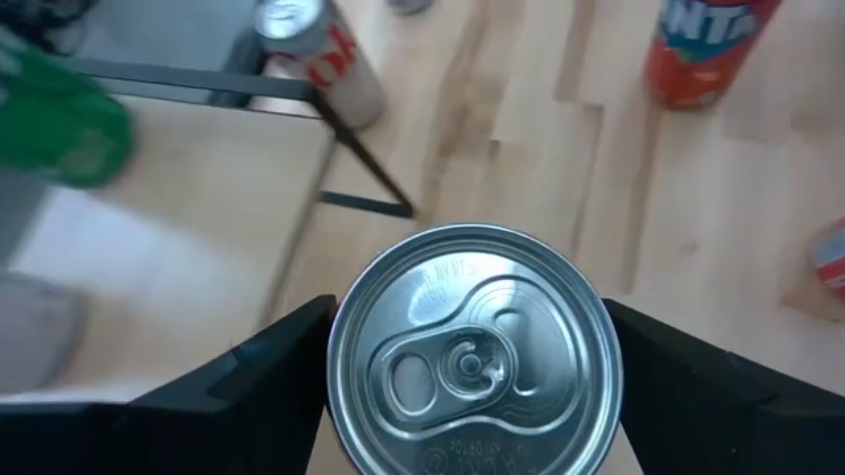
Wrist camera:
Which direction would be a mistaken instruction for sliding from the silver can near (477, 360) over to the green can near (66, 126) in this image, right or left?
right

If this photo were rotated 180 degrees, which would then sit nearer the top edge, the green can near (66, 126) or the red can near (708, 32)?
the green can

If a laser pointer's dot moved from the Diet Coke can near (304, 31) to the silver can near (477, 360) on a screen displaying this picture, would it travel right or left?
right

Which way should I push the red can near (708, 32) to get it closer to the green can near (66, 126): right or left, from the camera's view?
left

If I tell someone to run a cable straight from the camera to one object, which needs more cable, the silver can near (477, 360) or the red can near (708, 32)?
the red can

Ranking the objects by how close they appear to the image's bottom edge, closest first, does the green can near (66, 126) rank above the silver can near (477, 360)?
no

